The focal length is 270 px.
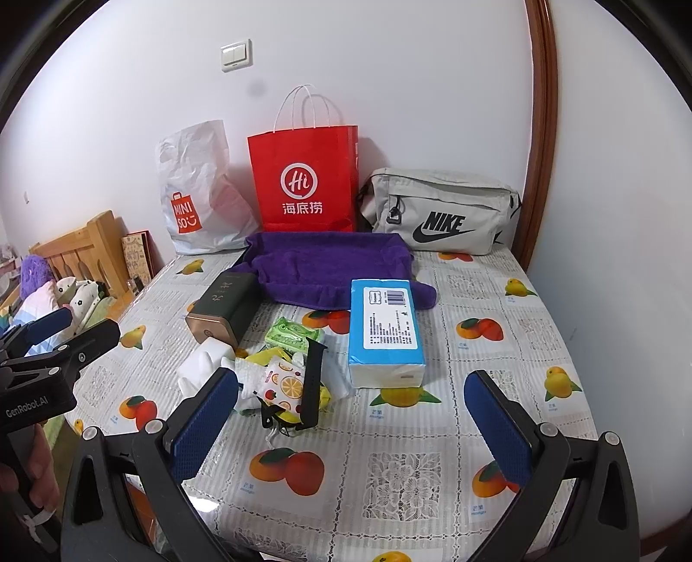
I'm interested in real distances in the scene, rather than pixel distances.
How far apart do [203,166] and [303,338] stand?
1.448 feet

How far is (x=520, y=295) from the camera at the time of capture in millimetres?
458

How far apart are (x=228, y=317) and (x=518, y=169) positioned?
78.0 centimetres

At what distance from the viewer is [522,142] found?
0.528 metres

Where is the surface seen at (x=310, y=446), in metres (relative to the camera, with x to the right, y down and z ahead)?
(-0.047, 0.171, 0.261)

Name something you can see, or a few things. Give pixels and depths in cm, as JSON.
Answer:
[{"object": "fruit-print fabric pouch", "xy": [283, 382], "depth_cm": 26.7}, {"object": "fruit-pattern plastic tablecloth", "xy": [402, 479], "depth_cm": 22.3}]

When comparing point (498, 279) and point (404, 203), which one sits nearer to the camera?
point (498, 279)

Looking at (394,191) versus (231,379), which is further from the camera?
(394,191)

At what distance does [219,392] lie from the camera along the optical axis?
0.089 metres

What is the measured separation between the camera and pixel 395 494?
0.692 ft

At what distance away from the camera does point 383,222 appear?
584mm

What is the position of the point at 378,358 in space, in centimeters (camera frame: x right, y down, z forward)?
(3.0, 7.2, 29.3)

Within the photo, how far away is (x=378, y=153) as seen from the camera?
1.990 ft

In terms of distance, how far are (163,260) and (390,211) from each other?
0.871 m

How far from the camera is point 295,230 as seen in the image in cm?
61.8

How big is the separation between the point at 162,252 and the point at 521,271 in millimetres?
1163

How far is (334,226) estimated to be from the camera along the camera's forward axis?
23.63 inches

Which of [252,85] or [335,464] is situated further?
[252,85]
